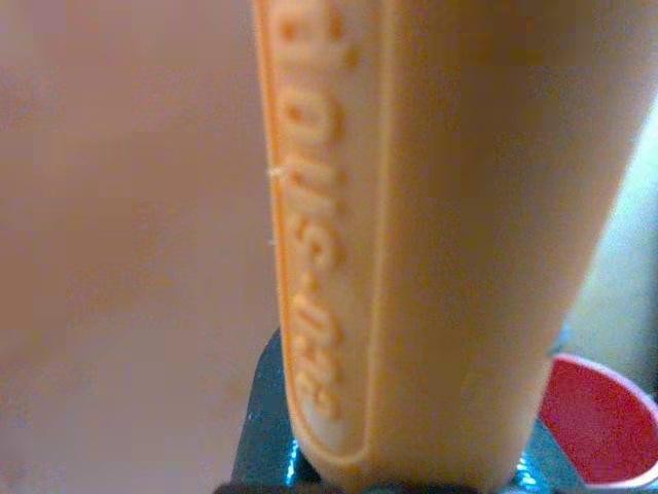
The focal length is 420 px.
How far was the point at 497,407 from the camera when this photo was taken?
5.9 cm

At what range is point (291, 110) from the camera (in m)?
0.053

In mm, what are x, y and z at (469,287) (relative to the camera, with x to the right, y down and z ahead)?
(16, 5, 50)

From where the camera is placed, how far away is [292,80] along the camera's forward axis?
5.0cm

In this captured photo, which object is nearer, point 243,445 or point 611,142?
point 611,142

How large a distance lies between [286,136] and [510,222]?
30 millimetres

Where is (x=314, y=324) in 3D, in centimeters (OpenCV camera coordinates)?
(-0.3, 1.2, 6.4)

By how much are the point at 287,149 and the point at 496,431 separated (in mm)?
50

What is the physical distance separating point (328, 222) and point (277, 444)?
0.041 meters

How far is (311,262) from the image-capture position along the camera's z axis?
0.060 meters

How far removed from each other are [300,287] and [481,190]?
30 millimetres

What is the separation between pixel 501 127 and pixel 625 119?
0.051ft

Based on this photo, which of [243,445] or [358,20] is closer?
[358,20]

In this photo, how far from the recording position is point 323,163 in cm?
5.2

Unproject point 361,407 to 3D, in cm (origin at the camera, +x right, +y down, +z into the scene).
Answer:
(0.4, 2.4, 6.4)

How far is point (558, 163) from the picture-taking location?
0.045 metres

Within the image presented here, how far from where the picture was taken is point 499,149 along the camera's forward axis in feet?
0.142

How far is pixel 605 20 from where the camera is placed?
0.129 ft

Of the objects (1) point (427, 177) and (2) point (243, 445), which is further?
(2) point (243, 445)

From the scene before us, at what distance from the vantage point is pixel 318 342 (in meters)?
0.065
